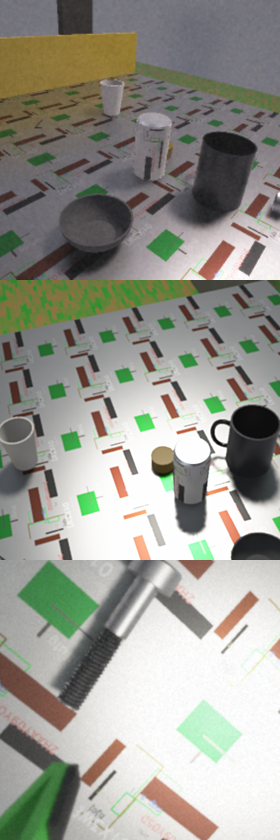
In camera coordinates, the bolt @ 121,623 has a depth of 34.8cm.
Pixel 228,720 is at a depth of 40.6cm.
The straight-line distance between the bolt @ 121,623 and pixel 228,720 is 12.9cm.
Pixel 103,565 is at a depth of 36.4cm.
